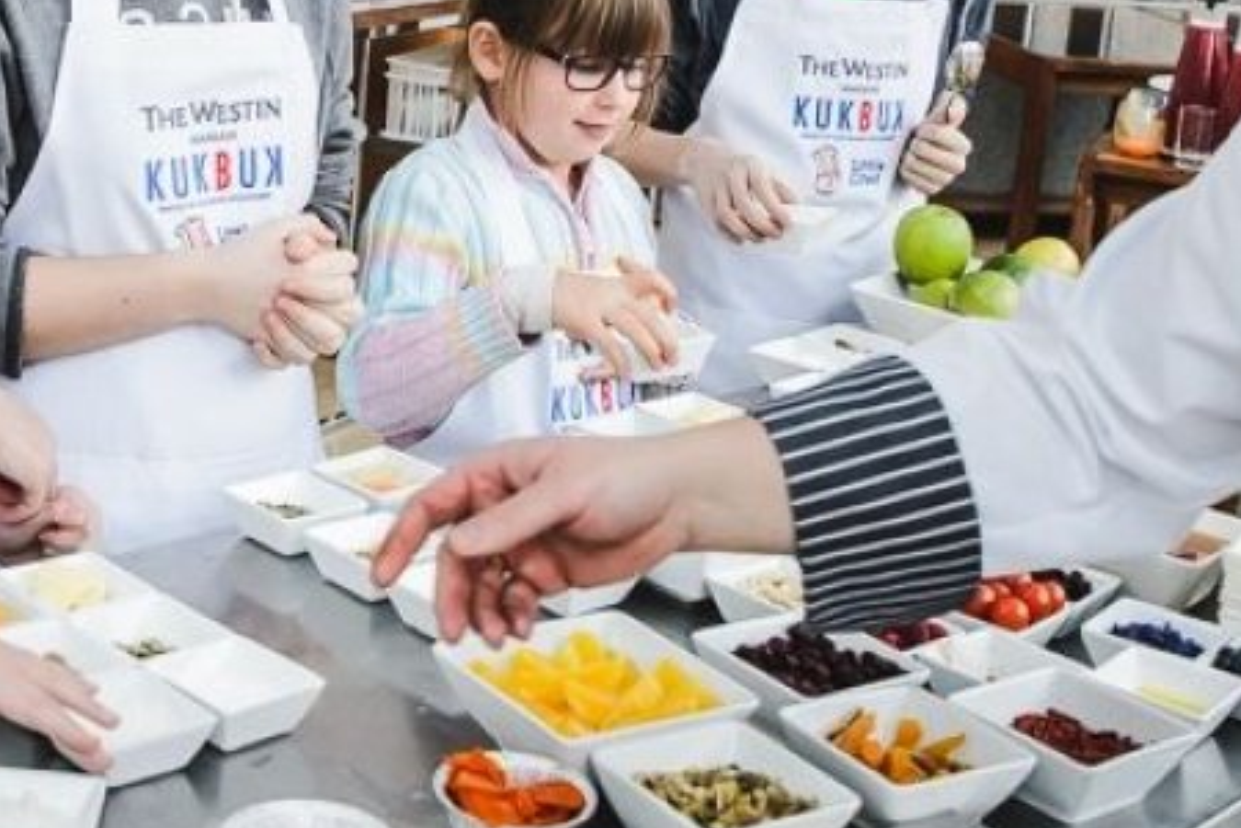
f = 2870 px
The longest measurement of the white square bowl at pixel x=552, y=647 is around 0.15 meters.
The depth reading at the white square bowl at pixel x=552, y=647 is 1.61 meters.
